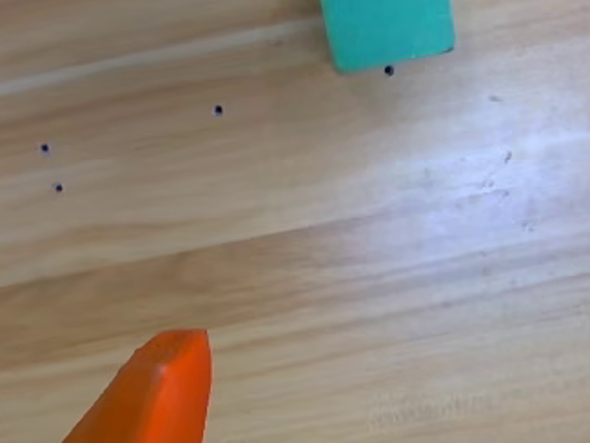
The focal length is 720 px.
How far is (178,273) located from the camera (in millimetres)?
304

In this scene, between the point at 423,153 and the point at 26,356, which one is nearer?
the point at 423,153

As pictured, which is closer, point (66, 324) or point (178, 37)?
point (178, 37)

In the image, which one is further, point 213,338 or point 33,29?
point 213,338

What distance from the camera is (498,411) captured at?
313 mm

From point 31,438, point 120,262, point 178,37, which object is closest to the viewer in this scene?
point 178,37

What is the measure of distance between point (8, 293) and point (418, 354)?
0.578ft

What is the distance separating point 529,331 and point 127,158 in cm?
18.2

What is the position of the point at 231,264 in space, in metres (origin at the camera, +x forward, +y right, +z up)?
(0.301, -0.026, -0.018)

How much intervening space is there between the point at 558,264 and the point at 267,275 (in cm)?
12.3

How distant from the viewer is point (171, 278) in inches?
11.98

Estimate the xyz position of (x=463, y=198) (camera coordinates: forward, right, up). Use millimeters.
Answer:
(289, 69, 9)

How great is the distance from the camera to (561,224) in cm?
29.0

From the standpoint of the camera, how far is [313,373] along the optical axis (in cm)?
31.3

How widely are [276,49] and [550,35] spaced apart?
0.340 ft

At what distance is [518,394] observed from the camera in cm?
31.1

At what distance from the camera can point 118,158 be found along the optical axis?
293 mm

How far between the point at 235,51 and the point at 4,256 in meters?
0.13

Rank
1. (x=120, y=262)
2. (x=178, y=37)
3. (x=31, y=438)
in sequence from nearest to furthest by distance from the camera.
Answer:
(x=178, y=37) → (x=120, y=262) → (x=31, y=438)

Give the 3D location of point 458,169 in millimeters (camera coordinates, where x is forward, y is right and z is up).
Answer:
(287, 66, 21)

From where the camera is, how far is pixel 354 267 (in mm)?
299

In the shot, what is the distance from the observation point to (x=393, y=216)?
0.961ft

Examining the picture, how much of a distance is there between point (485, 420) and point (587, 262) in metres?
0.09
